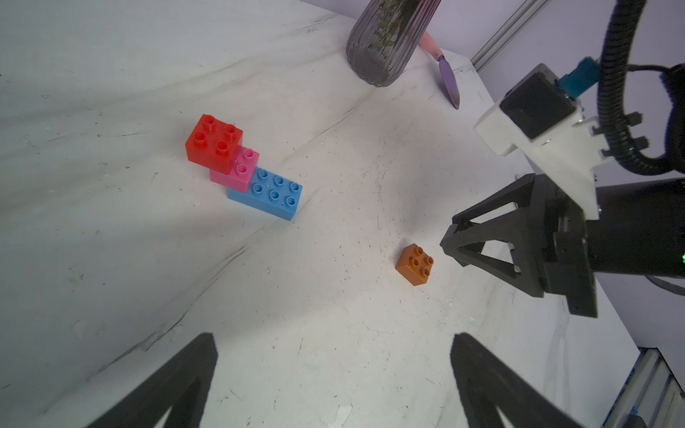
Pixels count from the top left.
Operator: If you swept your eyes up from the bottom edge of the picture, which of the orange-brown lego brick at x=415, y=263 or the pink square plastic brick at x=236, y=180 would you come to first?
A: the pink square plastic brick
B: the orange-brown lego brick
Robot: B
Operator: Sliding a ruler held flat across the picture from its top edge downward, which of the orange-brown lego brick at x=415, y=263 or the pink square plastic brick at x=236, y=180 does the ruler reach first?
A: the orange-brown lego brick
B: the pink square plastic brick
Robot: B
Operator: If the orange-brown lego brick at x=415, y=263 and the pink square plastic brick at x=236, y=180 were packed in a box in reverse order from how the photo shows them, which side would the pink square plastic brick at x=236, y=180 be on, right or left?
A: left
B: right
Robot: B
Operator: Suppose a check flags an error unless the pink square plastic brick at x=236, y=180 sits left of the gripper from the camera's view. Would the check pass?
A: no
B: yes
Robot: B
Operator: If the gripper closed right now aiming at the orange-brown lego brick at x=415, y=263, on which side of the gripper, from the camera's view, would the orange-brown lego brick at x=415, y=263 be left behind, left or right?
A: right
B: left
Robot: A
